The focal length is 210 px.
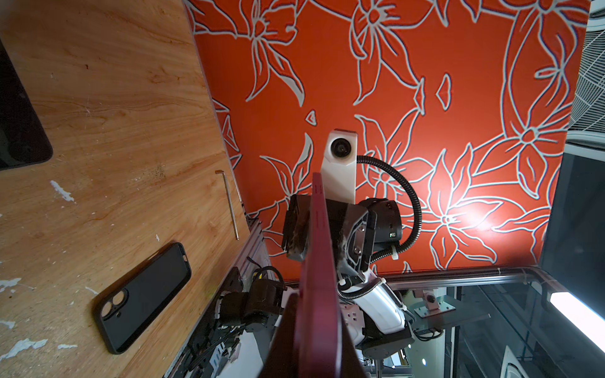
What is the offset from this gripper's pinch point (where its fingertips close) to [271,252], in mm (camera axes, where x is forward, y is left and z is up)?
(723, 139, -203)

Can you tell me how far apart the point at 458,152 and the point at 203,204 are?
0.703m

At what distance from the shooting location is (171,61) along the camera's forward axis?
439 mm

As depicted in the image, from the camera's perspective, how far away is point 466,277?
727mm

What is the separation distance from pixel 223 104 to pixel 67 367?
1.928 feet

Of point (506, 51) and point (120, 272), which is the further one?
point (506, 51)

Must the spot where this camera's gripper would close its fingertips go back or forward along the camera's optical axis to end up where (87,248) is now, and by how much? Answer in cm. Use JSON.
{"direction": "forward", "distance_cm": 16.4}

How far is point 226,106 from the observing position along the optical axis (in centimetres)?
65.2

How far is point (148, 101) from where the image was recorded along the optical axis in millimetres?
372

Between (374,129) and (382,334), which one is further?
(374,129)

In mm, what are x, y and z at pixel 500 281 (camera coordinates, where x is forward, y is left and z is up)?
(715, -651, -316)

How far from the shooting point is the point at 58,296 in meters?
0.229

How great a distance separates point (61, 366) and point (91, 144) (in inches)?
9.24

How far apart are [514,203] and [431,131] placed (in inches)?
13.57

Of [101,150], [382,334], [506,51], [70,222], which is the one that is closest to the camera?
[70,222]

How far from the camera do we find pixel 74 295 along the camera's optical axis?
242 millimetres

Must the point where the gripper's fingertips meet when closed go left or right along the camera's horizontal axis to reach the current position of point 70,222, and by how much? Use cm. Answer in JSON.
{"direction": "left", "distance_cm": 27.5}

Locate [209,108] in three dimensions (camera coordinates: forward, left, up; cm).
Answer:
(55.4, 25.5, 18.0)

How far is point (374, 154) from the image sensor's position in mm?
649

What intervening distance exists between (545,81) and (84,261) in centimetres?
97.7

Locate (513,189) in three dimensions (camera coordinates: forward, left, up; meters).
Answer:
(0.636, -0.619, -0.021)

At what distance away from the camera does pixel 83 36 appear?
28.4cm

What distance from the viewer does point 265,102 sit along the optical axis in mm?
635

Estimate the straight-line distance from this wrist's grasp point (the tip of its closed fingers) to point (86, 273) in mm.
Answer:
313

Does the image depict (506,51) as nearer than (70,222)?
No

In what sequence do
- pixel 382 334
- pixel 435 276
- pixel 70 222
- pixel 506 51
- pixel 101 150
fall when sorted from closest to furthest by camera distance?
pixel 70 222 → pixel 101 150 → pixel 382 334 → pixel 506 51 → pixel 435 276

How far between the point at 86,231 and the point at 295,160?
0.499 metres
